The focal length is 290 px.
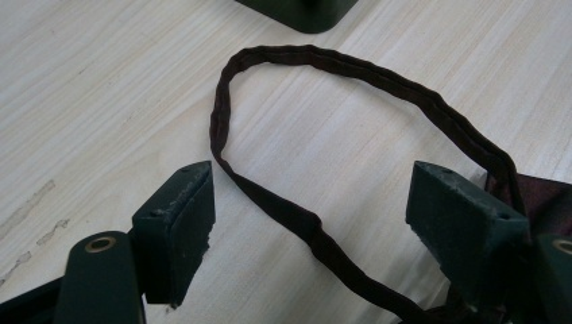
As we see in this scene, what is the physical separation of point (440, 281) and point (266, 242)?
0.078 metres

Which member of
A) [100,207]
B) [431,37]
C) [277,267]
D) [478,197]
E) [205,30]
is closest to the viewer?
[478,197]

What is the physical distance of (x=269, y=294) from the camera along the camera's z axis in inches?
5.10

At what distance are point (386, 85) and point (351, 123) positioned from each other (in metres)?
0.030

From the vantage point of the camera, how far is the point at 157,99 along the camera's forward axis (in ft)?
0.586

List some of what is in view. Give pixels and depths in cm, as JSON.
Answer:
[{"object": "strap", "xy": [297, 54], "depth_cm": 17.4}]

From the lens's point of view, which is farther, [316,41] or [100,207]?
[316,41]

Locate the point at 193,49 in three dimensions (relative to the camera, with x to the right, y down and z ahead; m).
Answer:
(-0.061, -0.074, 0.192)

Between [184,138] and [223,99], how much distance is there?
0.104 ft

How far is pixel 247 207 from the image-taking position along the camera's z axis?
0.480ft

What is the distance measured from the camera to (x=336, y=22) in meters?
0.186

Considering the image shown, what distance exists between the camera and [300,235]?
0.453ft

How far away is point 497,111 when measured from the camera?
0.502 ft

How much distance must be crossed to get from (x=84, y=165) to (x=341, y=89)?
15.3 centimetres

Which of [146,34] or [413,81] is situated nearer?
[413,81]

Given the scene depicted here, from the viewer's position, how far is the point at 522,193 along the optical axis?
124mm

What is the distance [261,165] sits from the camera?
0.507ft

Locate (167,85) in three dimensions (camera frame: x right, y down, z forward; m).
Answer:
(-0.074, -0.048, 0.182)
